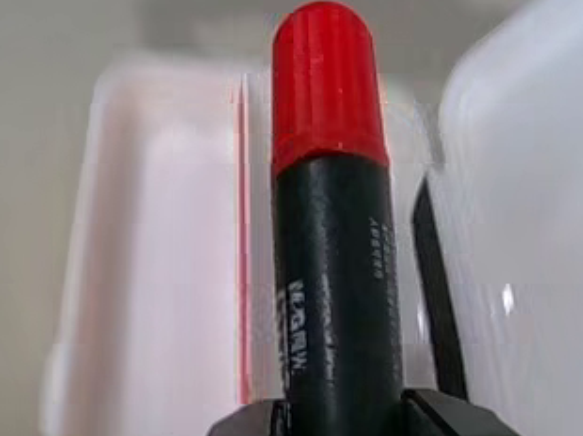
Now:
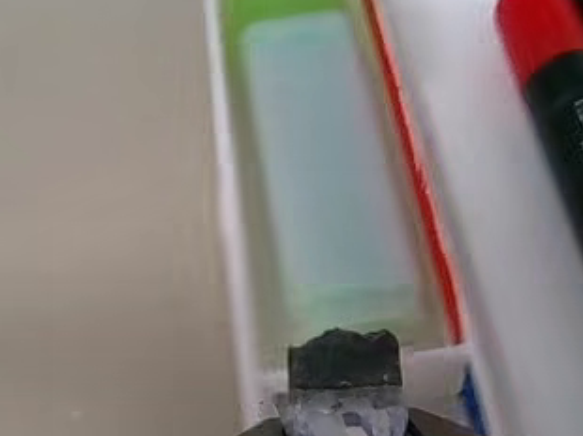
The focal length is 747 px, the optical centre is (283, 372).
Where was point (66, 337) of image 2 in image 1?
out of view
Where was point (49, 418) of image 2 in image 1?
out of view
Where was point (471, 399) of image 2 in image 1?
out of view
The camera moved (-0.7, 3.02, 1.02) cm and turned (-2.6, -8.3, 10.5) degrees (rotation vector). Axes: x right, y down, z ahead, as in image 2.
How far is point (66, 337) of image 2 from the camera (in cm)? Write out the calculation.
Match in image 1: out of view, so can't triangulate
Estimated depth ≈ 15.8 cm
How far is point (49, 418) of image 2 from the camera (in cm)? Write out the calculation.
Match in image 1: out of view, so can't triangulate
Estimated depth ≈ 14.9 cm
